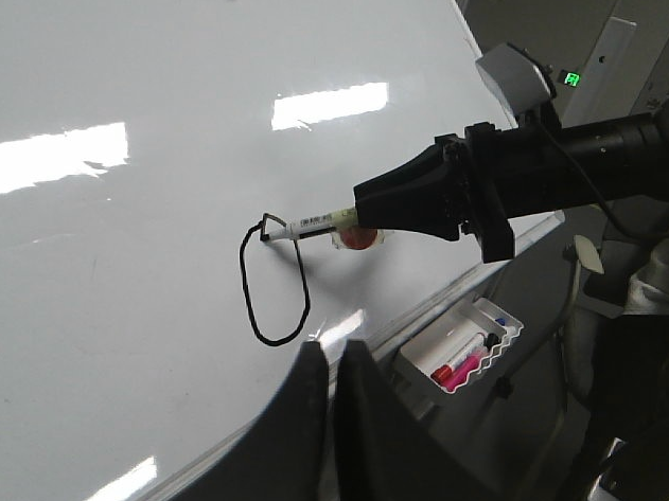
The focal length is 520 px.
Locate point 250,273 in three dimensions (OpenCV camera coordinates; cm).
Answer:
(-6.0, 1.7, 37.5)

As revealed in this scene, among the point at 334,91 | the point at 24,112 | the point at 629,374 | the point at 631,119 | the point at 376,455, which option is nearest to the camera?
the point at 376,455

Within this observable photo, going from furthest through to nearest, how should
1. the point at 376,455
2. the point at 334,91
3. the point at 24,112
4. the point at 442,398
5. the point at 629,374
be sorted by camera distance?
1. the point at 629,374
2. the point at 442,398
3. the point at 334,91
4. the point at 24,112
5. the point at 376,455

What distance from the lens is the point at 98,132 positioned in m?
0.327

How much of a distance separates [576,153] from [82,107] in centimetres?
31.2

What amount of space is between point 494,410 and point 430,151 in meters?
1.555

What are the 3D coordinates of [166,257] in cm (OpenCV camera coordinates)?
(-10.6, 0.5, 33.3)

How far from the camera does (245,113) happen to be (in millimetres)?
419

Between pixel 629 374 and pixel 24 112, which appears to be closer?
pixel 24 112

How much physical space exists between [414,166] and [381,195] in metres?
0.034

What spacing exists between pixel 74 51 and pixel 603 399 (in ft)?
4.098

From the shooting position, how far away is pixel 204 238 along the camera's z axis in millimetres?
357

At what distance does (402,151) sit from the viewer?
1.836 ft

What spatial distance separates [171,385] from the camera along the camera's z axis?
12.20 inches

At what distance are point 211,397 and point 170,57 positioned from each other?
24.4 cm

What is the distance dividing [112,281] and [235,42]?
238 millimetres

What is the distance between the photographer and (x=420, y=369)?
67.1 centimetres

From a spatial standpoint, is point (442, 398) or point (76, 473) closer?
point (76, 473)

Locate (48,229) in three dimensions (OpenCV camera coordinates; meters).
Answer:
(-0.157, -0.012, 0.289)

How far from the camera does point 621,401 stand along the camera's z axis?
113.8 centimetres

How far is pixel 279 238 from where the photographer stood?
0.403 m

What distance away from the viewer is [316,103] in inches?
19.11

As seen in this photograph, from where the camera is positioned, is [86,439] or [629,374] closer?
[86,439]
